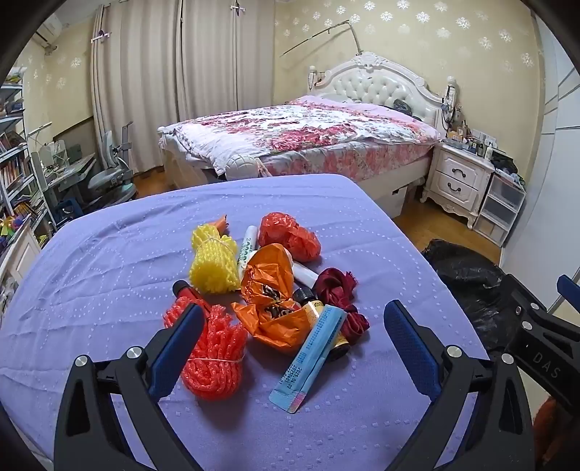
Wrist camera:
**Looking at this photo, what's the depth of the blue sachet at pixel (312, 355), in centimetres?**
Its depth is about 14.5 cm.

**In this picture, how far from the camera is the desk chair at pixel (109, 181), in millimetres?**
That's 1506 mm.

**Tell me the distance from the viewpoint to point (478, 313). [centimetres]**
Roughly 33.2 cm from the viewpoint.

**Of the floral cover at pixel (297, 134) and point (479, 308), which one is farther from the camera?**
The floral cover at pixel (297, 134) sits farther back.

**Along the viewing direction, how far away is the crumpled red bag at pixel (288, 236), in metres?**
0.241 m, roughly.

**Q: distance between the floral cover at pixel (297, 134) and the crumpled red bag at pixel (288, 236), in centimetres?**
I get 67.9 cm.

